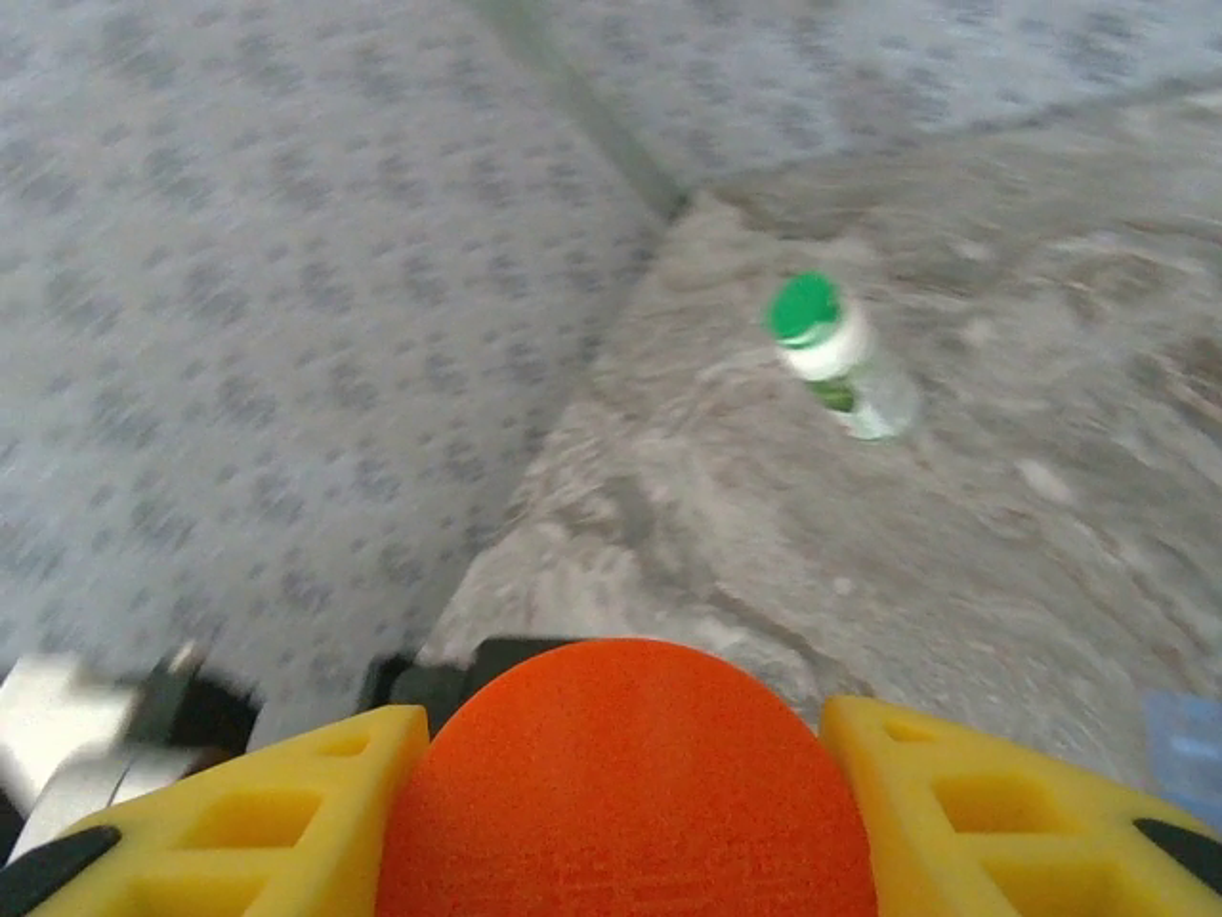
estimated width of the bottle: 0.044 m
